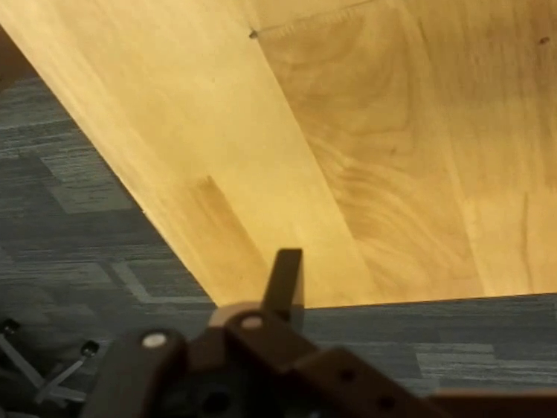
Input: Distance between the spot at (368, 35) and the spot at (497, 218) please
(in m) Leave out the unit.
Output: 0.14
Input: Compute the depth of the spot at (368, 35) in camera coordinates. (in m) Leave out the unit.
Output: 0.27
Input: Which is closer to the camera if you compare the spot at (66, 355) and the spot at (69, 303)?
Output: spot at (69, 303)
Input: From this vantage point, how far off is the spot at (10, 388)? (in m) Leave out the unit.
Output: 2.95
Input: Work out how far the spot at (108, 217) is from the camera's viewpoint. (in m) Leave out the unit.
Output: 1.90
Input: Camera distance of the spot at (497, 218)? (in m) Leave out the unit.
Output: 0.32
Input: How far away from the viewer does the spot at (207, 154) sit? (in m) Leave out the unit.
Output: 0.36
